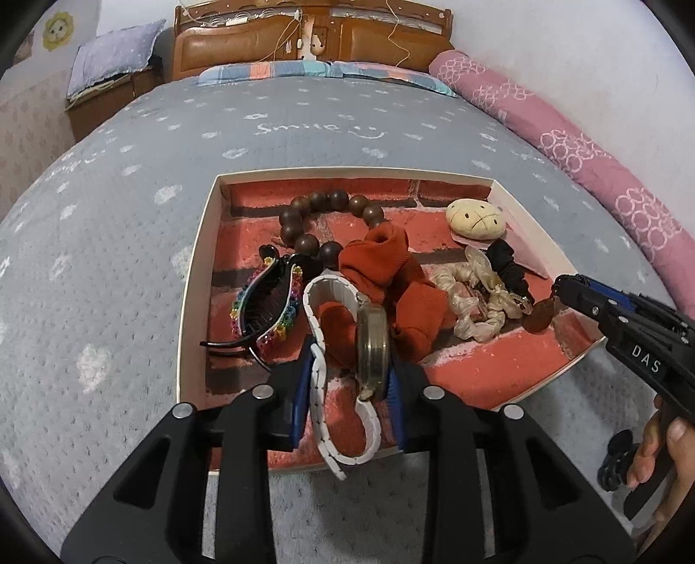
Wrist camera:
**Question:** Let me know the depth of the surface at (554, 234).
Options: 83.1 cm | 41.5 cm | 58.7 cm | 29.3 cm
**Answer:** 29.3 cm

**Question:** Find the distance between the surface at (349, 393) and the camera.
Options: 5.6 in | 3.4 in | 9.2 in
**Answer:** 5.6 in

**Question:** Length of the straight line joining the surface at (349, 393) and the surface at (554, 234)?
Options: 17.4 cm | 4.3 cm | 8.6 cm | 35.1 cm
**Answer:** 35.1 cm

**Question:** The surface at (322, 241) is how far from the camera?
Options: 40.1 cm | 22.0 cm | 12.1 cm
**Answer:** 22.0 cm

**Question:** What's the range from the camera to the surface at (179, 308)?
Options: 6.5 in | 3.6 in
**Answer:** 6.5 in

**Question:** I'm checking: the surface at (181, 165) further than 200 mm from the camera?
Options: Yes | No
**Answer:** Yes

